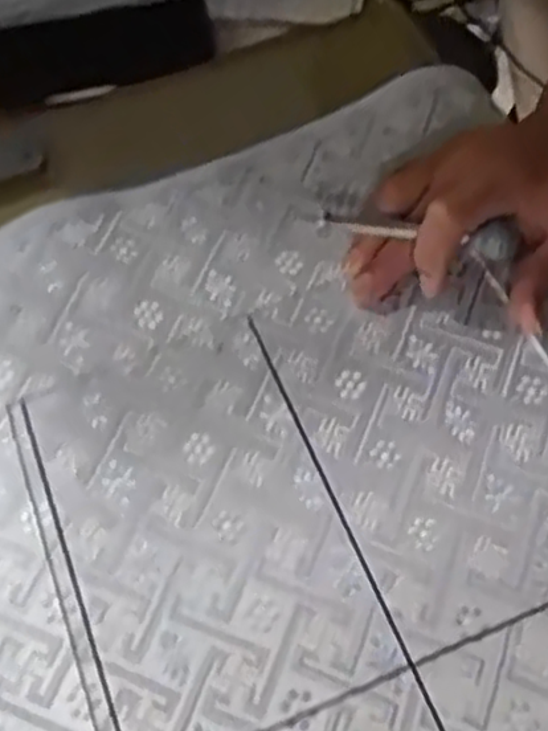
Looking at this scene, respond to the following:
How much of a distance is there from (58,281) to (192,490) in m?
0.153

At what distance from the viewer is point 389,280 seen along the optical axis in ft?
1.540

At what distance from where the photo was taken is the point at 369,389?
1.460 feet

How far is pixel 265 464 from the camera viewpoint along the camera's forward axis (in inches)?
16.75

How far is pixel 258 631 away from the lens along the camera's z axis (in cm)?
38.0

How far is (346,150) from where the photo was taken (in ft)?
1.795

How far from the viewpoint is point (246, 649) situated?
1.226ft

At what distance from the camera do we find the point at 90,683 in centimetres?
37.5

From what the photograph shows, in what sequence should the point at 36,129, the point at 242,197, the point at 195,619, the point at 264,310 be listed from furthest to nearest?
the point at 36,129, the point at 242,197, the point at 264,310, the point at 195,619

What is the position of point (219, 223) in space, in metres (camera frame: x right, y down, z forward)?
(-0.031, -0.082, 0.524)

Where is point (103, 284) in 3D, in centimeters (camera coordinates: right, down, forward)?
(-9.3, -4.3, 50.0)

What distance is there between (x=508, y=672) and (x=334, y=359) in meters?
0.184

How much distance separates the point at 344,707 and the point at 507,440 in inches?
6.01

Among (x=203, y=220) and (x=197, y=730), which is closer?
(x=197, y=730)

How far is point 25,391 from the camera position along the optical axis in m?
0.467

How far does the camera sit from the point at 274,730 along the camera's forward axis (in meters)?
0.352

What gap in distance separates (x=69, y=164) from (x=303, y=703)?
38.4 centimetres

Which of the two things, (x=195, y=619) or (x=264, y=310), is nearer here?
(x=195, y=619)

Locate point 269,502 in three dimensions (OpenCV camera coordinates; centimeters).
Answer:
(-0.2, 6.7, 41.4)

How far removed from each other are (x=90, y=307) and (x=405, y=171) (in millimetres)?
189

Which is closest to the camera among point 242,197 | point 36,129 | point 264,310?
point 264,310

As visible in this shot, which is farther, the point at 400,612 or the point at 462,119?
the point at 462,119

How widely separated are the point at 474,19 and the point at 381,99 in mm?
1744
